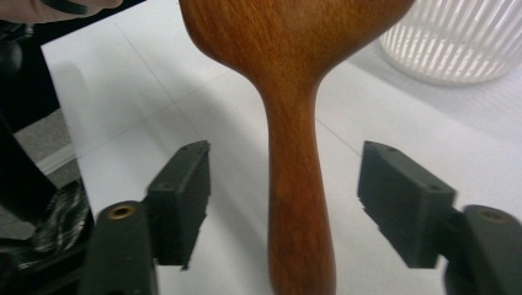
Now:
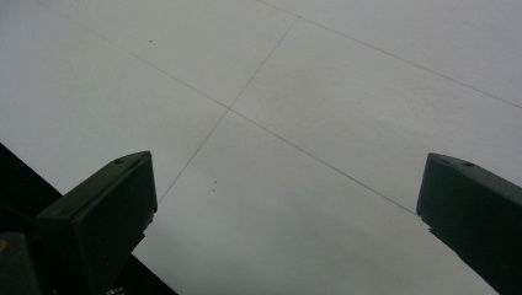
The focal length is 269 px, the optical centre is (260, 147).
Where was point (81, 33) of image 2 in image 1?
[248, 213]
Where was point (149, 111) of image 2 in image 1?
out of view
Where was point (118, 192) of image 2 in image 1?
on the gripper
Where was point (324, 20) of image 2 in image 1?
out of view
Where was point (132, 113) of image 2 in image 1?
out of view
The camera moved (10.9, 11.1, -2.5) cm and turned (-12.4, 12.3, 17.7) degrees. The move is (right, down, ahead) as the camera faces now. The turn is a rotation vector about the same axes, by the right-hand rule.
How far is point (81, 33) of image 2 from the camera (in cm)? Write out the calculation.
In image 1: (248, 213)
Lens distortion: small
With the camera's turn undone = (248, 213) rotated by (12.4, -12.3, -17.7) degrees = (203, 165)
Disparity in y = 165 - 33 = 132 px
Pixels from centre = 165 - 147 = 18 px
Depth = (focal length * move down - pixels from centre * move ahead) / disparity = (269 * 11.1 - 18 * (-2.5)) / 132 = (2985.9 - (-45)) / 132 = 3030.9 / 132 = 23.0 cm
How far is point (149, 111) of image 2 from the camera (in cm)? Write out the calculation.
In image 1: out of view, so can't triangulate
Depth by eye ≈ 19.3 cm
